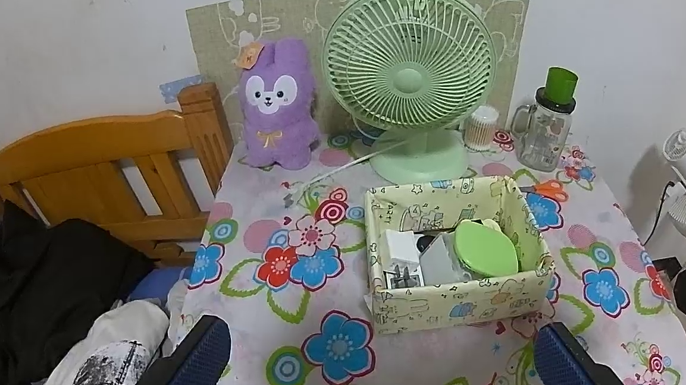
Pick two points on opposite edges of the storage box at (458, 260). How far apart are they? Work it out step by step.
Actual size ≈ 17.6 cm
Edge pixels: (451, 181), (465, 324)
Apparent size = √((465 - 451)² + (324 - 181)²) = 144 px
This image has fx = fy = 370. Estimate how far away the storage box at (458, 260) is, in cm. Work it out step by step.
Depth = focal length · actual size / apparent size = 370 · 17.6 / 144 = 45.2 cm
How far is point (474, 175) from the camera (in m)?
0.610
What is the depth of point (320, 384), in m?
0.372
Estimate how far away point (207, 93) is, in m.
0.565
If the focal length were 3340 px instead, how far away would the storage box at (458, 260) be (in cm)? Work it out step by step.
Depth = focal length · actual size / apparent size = 3340 · 17.6 / 144 = 408.2 cm
